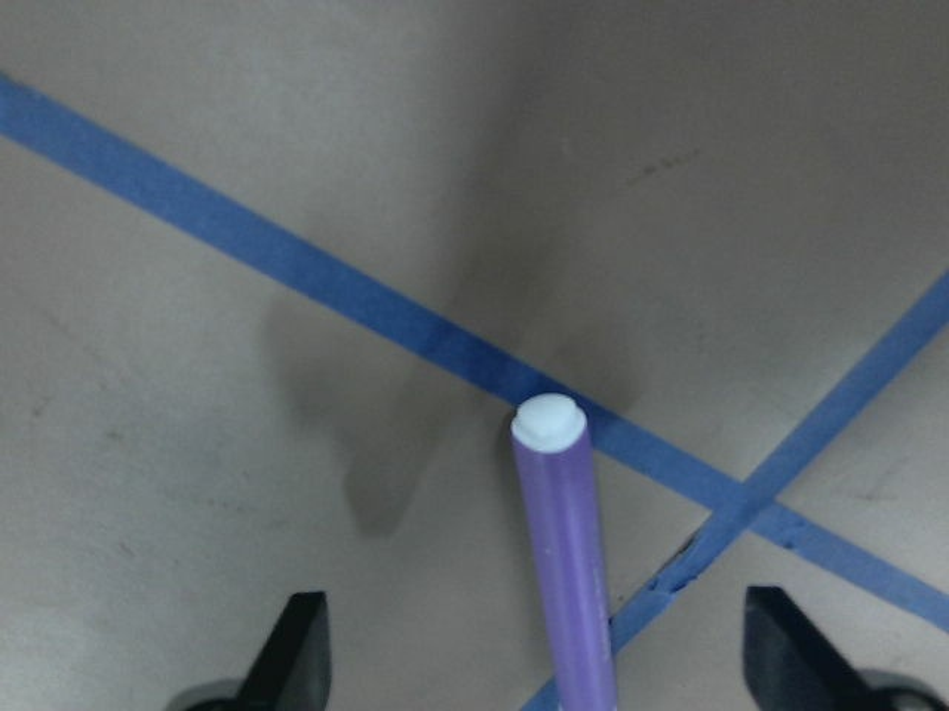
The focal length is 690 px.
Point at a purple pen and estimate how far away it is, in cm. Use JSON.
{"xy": [549, 428], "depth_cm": 13.9}
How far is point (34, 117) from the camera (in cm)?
11.5
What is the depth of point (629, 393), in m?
0.149
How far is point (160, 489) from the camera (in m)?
0.153
